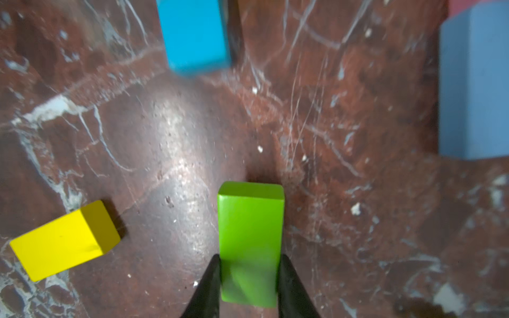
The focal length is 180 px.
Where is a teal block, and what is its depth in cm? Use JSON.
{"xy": [195, 32], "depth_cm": 8.4}
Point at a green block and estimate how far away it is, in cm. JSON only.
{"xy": [250, 220], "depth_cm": 7.8}
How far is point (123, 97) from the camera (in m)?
0.108
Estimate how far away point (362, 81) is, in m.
0.094
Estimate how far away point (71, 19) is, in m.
0.103
